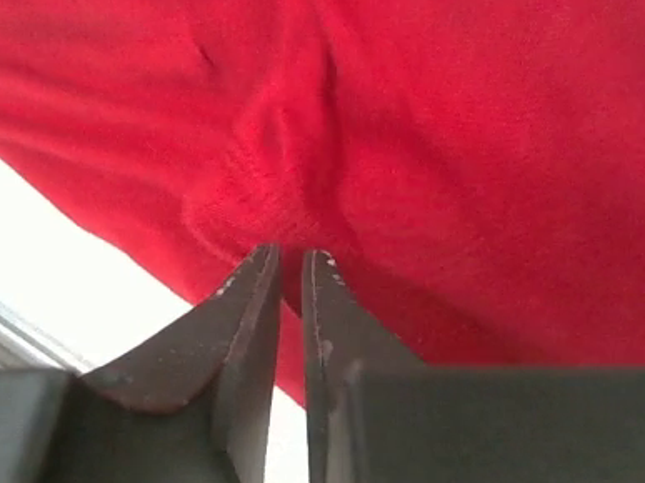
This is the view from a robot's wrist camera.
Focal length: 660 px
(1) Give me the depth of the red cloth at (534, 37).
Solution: roughly 141 millimeters
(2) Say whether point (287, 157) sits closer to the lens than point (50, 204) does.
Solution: yes
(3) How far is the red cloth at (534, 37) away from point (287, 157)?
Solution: roughly 67 millimeters
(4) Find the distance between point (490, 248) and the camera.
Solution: roughly 159 millimeters
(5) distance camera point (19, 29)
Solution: roughly 214 millimeters
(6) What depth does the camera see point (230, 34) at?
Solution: roughly 176 millimeters
